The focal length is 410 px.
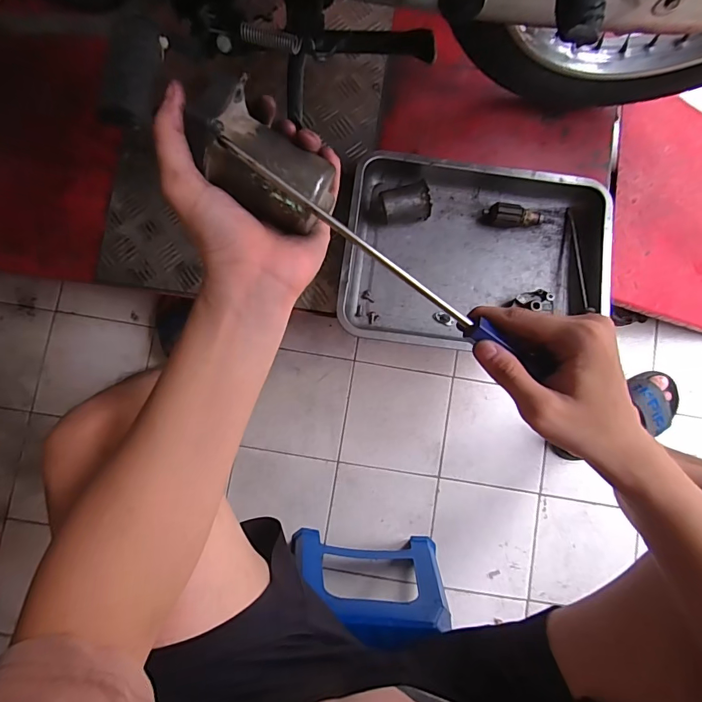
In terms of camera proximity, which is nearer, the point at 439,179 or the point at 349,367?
the point at 439,179

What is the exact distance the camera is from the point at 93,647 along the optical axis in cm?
21.6

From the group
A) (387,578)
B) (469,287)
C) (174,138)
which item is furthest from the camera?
(387,578)

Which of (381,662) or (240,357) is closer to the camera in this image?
(240,357)

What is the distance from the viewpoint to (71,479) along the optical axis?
27.5cm

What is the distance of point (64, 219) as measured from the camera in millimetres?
640

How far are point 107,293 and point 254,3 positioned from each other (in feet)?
1.909

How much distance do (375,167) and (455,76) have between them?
0.212m

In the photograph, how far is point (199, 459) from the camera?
0.243 m

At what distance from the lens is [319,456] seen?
793 millimetres

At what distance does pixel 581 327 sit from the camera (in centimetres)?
24.3

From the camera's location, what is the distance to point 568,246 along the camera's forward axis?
2.084 feet

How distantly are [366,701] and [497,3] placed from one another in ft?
2.088

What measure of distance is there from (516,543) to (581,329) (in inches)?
27.05

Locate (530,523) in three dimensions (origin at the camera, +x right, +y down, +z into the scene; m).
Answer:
(0.349, 0.336, 0.787)

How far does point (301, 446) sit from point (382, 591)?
1.021 feet

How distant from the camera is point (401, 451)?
2.622 feet

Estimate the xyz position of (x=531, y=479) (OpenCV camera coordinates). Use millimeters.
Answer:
(356, 254, 799)

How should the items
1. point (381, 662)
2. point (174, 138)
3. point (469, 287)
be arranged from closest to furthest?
point (174, 138) < point (381, 662) < point (469, 287)

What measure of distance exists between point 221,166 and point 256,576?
13.44 inches

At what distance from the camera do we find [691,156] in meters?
0.738

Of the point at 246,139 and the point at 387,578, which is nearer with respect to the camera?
the point at 246,139

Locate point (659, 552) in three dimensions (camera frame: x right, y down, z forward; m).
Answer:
(0.210, 0.137, 0.276)
